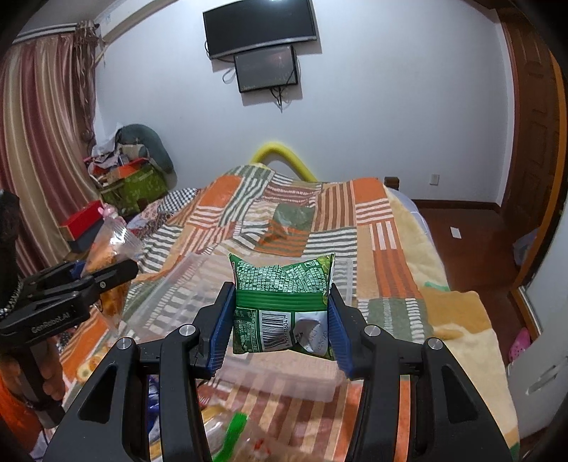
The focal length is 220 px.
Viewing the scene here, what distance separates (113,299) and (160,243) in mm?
531

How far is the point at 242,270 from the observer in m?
0.113

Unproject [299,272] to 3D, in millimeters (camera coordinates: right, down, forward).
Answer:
(11, 18, 110)

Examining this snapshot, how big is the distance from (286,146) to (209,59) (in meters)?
0.897

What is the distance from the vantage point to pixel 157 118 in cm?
142.8

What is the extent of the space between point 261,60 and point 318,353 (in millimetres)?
1526

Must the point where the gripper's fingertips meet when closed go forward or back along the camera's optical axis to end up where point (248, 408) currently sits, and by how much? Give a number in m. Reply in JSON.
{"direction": "forward", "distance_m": 0.049}

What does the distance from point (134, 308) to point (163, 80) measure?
1.755m

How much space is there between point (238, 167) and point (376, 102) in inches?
42.03

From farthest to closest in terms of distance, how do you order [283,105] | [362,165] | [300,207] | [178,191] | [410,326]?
1. [362,165]
2. [283,105]
3. [178,191]
4. [300,207]
5. [410,326]

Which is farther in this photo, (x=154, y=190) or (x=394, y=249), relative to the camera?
(x=154, y=190)

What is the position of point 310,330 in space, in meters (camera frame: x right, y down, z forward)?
(0.016, 0.046, 0.100)

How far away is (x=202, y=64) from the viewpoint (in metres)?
1.160

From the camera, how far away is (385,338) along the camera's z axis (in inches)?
2.72

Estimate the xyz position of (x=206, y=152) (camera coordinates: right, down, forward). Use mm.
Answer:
(-553, -656, 1565)

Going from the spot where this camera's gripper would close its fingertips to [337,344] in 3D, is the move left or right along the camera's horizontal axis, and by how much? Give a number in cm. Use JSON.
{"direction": "right", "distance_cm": 2.4}

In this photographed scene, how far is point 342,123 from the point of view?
1.307 meters

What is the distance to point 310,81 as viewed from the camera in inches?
46.11

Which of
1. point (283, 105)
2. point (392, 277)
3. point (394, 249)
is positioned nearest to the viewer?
point (392, 277)

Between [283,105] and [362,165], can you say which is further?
[362,165]

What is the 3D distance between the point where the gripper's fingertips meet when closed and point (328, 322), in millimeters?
38

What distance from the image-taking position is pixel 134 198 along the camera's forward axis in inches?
53.94

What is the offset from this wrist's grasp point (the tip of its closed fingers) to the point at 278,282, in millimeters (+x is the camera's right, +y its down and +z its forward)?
(0, -14, -22)

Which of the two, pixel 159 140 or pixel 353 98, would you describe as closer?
pixel 353 98

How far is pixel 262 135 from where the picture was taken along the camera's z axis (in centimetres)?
144.7

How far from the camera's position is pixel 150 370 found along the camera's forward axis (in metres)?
0.062

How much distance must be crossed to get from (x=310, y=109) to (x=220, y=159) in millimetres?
765
